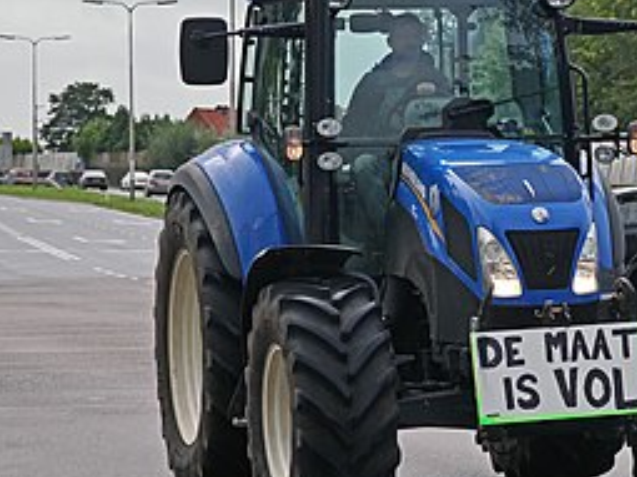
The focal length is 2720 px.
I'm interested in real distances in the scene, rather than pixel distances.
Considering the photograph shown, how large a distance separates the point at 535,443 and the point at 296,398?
103 inches

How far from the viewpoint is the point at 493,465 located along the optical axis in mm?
14015

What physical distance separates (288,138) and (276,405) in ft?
4.40

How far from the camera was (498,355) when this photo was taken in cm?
1102

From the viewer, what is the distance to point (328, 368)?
10931 mm

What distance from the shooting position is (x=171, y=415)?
46.0 feet

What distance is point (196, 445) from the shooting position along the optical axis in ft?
43.2

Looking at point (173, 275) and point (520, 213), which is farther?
point (173, 275)

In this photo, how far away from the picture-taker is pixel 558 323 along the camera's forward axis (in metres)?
11.2

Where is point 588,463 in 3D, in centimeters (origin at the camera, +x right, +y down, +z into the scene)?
(132, 110, 1324)

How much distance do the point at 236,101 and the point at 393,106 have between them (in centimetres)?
198

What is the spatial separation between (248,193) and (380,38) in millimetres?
1098

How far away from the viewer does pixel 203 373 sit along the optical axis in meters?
13.0

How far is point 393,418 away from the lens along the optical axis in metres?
10.9

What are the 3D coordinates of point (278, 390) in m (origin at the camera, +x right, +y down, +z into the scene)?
(-0.17, 0.64, 11.47)

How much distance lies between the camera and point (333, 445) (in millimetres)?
10855

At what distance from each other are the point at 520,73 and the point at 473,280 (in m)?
1.60

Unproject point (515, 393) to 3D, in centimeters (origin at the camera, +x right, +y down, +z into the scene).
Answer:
(80, 63, 1103)

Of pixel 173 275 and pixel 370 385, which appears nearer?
pixel 370 385

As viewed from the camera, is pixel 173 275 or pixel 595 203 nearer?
pixel 595 203

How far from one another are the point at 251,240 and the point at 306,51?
37.6 inches
